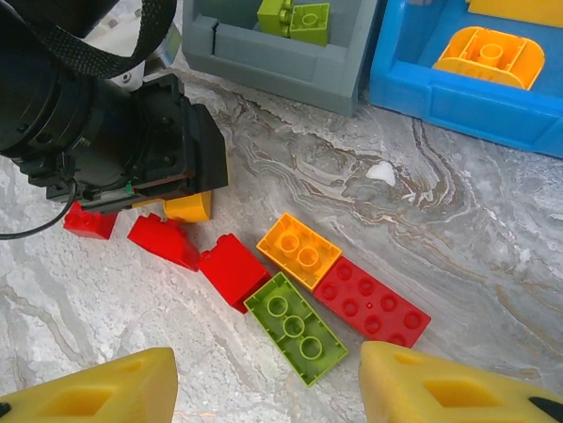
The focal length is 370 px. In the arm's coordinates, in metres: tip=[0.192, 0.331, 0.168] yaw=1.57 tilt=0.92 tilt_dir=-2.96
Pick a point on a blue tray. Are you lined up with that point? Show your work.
Blue tray: pixel (522, 119)
Spot straight below the gripper: (326, 385)
Error right in the image ≈ 0.134 m
Error up in the image ≈ 0.137 m
Image right, in the arm's axes = (cos(yaw), sin(yaw)) = (cos(1.57), sin(1.57)) = (0.001, 1.000)
Image up, in the arm's axes = (-sin(yaw), cos(yaw)) = (-1.000, 0.001)
Move = error right × image right + error up × image up = 0.134 × (0.001, 1.000) + 0.137 × (-1.000, 0.001) = (-0.137, 0.134) m
New position = tip + move = (0.192, 0.331) + (-0.137, 0.134) = (0.055, 0.465) m
Length of the move = √((-0.137)² + 0.134²) = 0.192 m
Lined up (within 0.02 m)? 0.192 ≥ 0.02, so no
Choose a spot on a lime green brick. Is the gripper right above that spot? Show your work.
Lime green brick: pixel (311, 347)
Spot straight below the gripper: (326, 385)
Error right in the image ≈ -0.005 m
Error up in the image ≈ 0.020 m
Image right, in the arm's axes = (cos(yaw), sin(yaw)) = (cos(1.57), sin(1.57)) = (0.001, 1.000)
Image up, in the arm's axes = (-sin(yaw), cos(yaw)) = (-1.000, 0.001)
Move = error right × image right + error up × image up = -0.005 × (0.001, 1.000) + 0.020 × (-1.000, 0.001) = (-0.020, -0.005) m
New position = tip + move = (0.192, 0.331) + (-0.020, -0.005) = (0.172, 0.326) m
Length of the move = √((-0.020)² + (-0.005)²) = 0.021 m
Lined up (within 0.02 m)? 0.021 ≥ 0.02, so no
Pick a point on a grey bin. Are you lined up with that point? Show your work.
Grey bin: pixel (225, 45)
Spot straight below the gripper: (326, 385)
Error right in the image ≈ -0.048 m
Error up in the image ≈ 0.241 m
Image right, in the arm's axes = (cos(yaw), sin(yaw)) = (cos(1.57), sin(1.57)) = (0.001, 1.000)
Image up, in the arm's axes = (-sin(yaw), cos(yaw)) = (-1.000, 0.001)
Move = error right × image right + error up × image up = -0.048 × (0.001, 1.000) + 0.241 × (-1.000, 0.001) = (-0.241, -0.048) m
New position = tip + move = (0.192, 0.331) + (-0.241, -0.048) = (-0.049, 0.283) m
Length of the move = √((-0.241)² + (-0.048)²) = 0.246 m
Lined up (within 0.02 m)? 0.246 ≥ 0.02, so no
